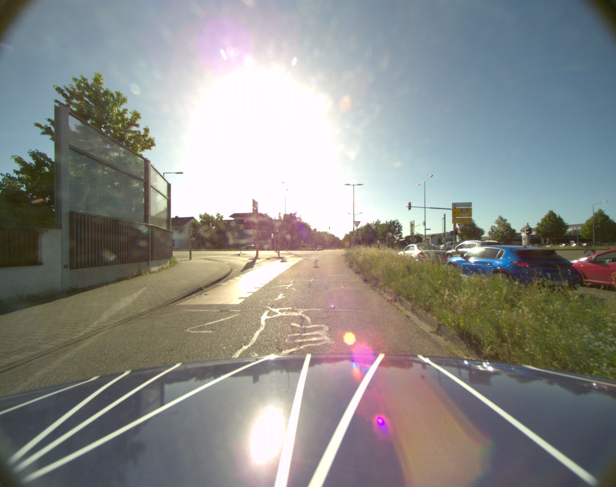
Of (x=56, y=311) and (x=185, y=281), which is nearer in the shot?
(x=56, y=311)

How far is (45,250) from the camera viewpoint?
6.00 metres

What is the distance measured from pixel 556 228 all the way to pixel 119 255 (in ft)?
278

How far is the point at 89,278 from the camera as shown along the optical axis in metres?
7.29

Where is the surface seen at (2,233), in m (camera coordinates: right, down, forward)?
(-7.49, -0.30, 5.28)

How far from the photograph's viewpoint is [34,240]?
5.84m

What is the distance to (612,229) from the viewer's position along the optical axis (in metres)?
53.0

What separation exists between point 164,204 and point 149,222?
10.8 feet

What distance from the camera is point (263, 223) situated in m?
69.2

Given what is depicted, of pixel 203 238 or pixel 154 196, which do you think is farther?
pixel 203 238

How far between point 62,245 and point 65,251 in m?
0.20

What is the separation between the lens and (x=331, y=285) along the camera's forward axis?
8.67m

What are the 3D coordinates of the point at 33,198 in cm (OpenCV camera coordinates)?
(-871, -150, 683)

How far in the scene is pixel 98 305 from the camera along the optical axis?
19.4ft

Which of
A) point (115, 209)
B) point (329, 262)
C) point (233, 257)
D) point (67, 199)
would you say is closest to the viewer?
point (67, 199)

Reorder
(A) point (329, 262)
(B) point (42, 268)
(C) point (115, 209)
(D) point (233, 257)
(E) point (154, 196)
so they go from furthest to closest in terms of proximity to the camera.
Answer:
(D) point (233, 257), (A) point (329, 262), (E) point (154, 196), (C) point (115, 209), (B) point (42, 268)

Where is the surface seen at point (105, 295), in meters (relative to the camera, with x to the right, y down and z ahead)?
(-6.42, 1.56, 6.80)

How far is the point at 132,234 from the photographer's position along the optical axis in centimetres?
917

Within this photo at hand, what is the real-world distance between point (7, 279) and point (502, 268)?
13.3 metres

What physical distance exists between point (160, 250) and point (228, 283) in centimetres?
517

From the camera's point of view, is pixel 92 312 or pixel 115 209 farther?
pixel 115 209

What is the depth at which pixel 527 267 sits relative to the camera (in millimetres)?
6032

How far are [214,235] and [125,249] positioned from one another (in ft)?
187
